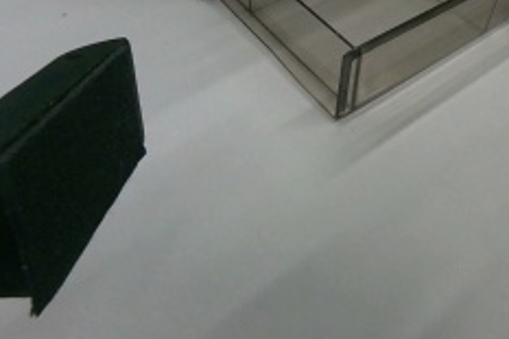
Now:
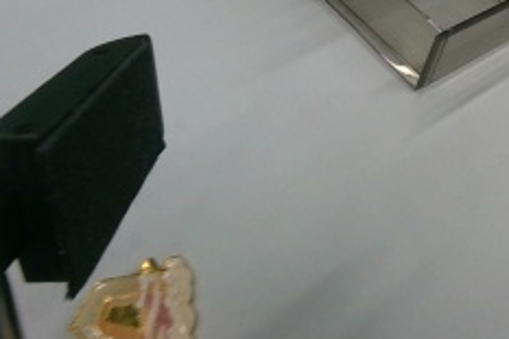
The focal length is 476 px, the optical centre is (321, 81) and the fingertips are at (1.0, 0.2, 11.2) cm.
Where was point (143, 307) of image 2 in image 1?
out of view
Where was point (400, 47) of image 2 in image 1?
[318, 69]
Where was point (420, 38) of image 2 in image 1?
[332, 58]
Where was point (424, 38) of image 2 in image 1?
[335, 58]
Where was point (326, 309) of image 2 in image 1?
out of view
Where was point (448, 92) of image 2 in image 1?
[378, 120]
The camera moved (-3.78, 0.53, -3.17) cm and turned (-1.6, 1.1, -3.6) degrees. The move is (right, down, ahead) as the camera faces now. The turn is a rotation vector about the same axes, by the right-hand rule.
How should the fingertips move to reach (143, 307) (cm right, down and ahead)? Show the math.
In image 1: out of view, so can't triangulate
Depth ≈ 12.7 cm
Right of the camera = (x - centre x) · depth / focal length = (143 - 321) · 12.7 / 476 = -4.7 cm
Down from the camera = (y - centre y) · depth / focal length = (307 - 81) · 12.7 / 476 = 6.0 cm
Offset = (right, down, depth) - fingertips = (-4.7, 6.0, 12.7) - (1.0, 0.2, 11.2) = (-5.7, 5.8, 1.5) cm
Between the fingers? no
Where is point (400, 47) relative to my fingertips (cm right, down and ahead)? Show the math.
In image 1: (318, 69)
Lens distortion: small
Without the rotation = (318, 69) rotated by (1.6, -1.1, 3.6) degrees = (310, 55)
Disparity in x = 310 - 400 = -90 px
Pixels from centre = 310 - 321 = -11 px
Depth = (focal length · move right - pixels from centre · move ahead) / disparity = (476 · (-3.78) - (-11) · (-3.17)) / (-90) = (-1799.28 - 34.87) / (-90) = -1834.15 / (-90) = 20.4 cm
Right of the camera = (x - centre x) · depth / focal length = (400 - 321) · 20.4 / 476 = 3.4 cm
Down from the camera = (y - centre y) · depth / focal length = (47 - 81) · 20.4 / 476 = -1.5 cm
Offset = (right, down, depth) - fingertips = (3.4, -1.5, 20.4) - (1.0, 0.2, 11.2) = (2.4, -1.7, 9.2) cm
Between the fingers? no
